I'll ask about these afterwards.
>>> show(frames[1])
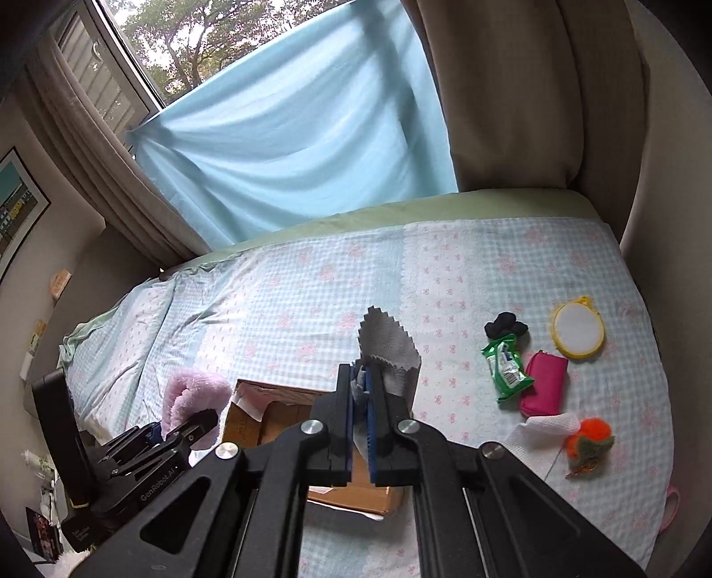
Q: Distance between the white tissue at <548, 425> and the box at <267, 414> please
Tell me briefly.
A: Just about 0.513 metres.
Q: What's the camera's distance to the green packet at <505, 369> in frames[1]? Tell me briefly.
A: Roughly 0.357 metres from the viewpoint.
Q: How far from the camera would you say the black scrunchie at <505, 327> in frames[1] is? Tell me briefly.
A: It's 0.403 metres away.
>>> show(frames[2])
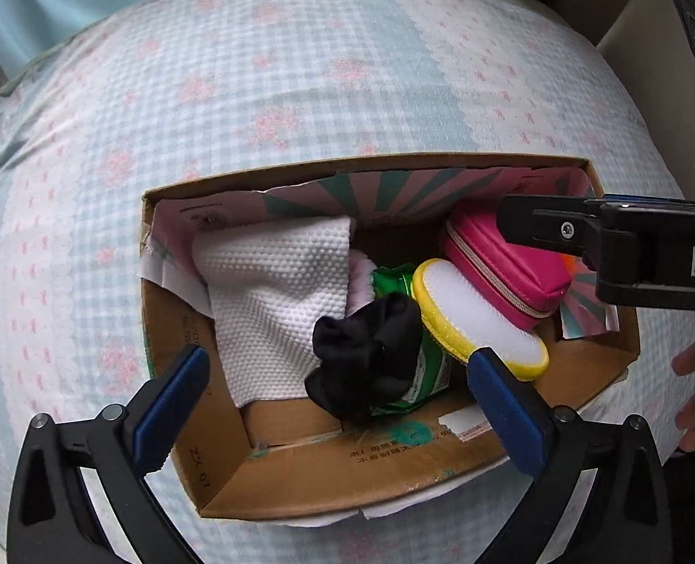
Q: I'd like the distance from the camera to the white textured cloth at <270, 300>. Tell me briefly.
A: I'd say 0.182 metres.
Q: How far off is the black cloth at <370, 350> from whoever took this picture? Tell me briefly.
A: It's 0.152 metres away.
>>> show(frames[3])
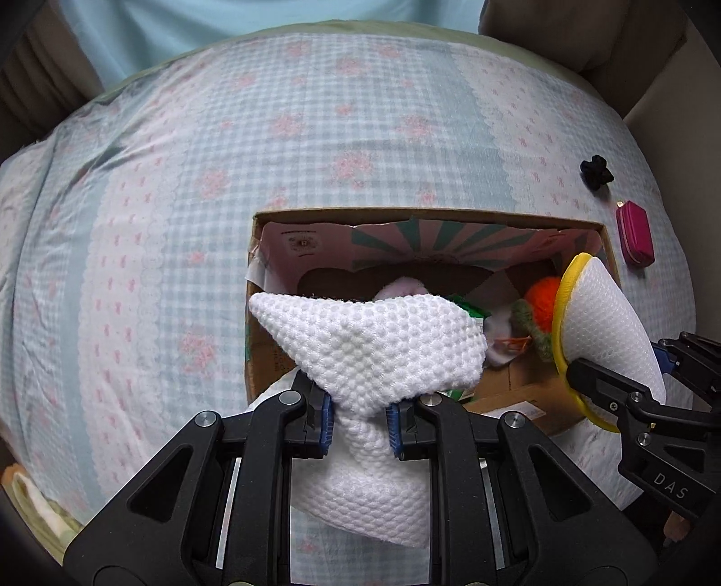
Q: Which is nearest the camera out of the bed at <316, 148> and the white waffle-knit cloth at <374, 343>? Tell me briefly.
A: The white waffle-knit cloth is the nearer one.
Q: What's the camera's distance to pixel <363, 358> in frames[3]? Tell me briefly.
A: Looks like 0.086 metres.
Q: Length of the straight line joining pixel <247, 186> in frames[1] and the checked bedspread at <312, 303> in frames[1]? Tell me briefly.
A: Looks like 0.710 metres.
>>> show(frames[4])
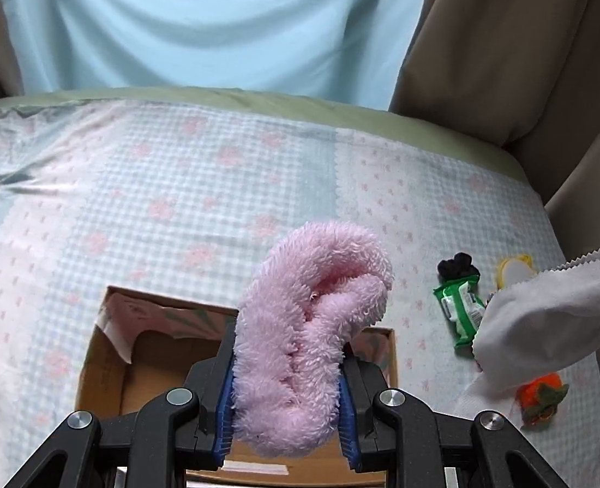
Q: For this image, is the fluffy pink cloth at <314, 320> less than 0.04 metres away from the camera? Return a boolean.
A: False
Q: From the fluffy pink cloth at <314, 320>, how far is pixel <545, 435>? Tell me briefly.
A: My estimate is 0.558 metres.
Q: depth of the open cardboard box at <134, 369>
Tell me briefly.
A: 0.359 metres, roughly.
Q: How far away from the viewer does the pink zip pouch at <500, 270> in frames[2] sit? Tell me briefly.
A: Close to 0.175 metres.
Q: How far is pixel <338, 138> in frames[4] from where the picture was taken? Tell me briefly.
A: The camera is 0.648 metres from pixel <338, 138> in frames[4].
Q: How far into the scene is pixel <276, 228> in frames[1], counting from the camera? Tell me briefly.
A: About 1.206 metres from the camera.
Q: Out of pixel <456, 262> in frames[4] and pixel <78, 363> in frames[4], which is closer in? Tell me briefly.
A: Pixel <78, 363> in frames[4] is in front.
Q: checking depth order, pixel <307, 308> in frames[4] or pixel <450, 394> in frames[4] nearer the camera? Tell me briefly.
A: Pixel <307, 308> in frames[4], I think.
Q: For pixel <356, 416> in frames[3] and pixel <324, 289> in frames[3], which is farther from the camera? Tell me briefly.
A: It would be pixel <324, 289> in frames[3].
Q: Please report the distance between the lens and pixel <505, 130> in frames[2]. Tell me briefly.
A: It's about 0.285 metres away.
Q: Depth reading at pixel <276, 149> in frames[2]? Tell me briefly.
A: Roughly 0.252 metres.
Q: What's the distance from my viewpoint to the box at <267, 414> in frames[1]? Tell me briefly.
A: I'd estimate 0.519 metres.
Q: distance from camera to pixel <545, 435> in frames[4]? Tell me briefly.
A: Depth: 0.366 metres.
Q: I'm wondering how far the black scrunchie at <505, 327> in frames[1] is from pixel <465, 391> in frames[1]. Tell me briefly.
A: Approximately 0.125 metres.
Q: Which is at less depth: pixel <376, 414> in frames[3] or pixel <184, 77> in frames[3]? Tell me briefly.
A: Going with pixel <376, 414> in frames[3].
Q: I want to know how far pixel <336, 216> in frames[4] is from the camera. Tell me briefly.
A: Estimated at 0.544 metres.
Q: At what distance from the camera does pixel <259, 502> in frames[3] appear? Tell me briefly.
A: The camera is 0.040 metres from pixel <259, 502> in frames[3].
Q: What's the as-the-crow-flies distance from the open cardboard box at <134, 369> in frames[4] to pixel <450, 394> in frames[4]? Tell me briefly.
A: Roughly 0.423 metres.
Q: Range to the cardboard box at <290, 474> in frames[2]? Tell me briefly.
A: 0.152 metres.
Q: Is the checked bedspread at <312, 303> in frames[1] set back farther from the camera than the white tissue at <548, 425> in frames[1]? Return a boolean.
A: True
